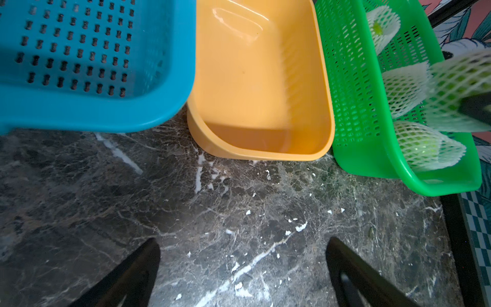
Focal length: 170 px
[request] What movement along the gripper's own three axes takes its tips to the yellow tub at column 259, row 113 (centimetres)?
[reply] Relative to the jaws and in their own frame, the yellow tub is 3 cm right, 2 cm up and 16 cm forward.
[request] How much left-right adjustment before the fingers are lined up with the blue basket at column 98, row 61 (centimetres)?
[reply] The off-center distance of the blue basket at column 98, row 61 from the gripper centerline is 14 cm left.
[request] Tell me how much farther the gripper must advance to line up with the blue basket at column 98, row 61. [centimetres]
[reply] Along where the gripper points, the separation between its tips and the blue basket at column 98, row 61 is 12 cm.
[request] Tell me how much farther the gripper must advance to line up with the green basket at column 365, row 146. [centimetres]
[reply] The along-axis distance from the fingertips to the green basket at column 365, row 146 works out to 13 cm.
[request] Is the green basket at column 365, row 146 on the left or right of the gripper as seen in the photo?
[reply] The green basket at column 365, row 146 lies to the gripper's right.
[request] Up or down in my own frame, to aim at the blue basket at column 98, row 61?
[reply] In image space, the end effector points at the blue basket at column 98, row 61 after moving up.
